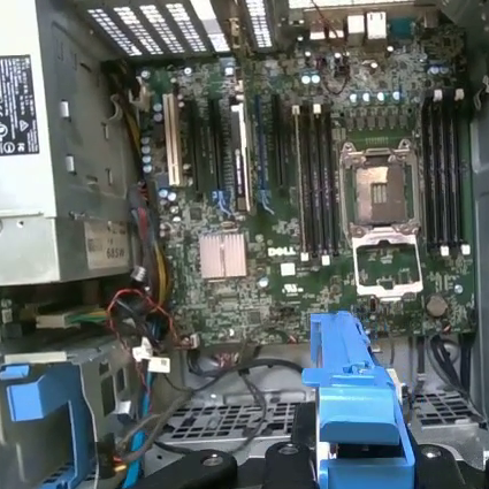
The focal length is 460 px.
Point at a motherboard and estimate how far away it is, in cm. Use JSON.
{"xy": [306, 169], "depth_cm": 44.9}
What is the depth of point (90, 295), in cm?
43.0
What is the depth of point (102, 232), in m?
0.380
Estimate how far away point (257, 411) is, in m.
0.457
